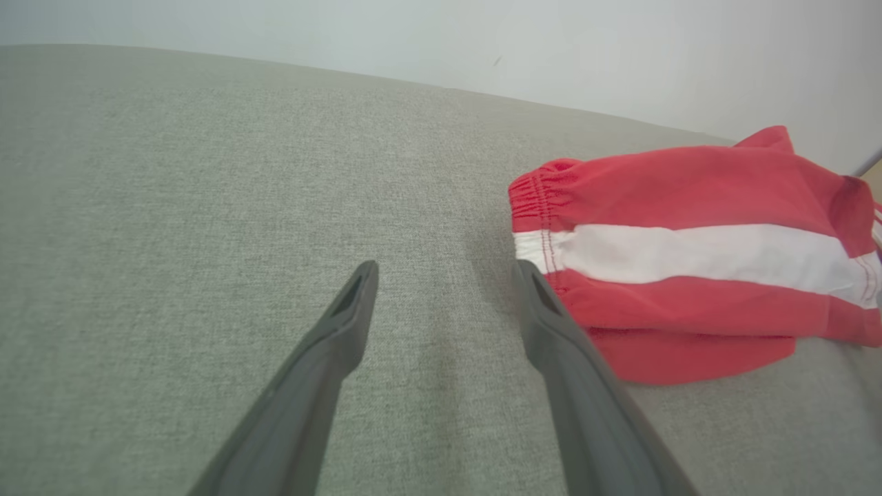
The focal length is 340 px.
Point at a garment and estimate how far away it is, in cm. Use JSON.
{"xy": [699, 246], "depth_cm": 16.6}
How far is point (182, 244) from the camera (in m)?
0.152
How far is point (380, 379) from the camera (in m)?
0.138
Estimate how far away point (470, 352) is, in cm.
15.4
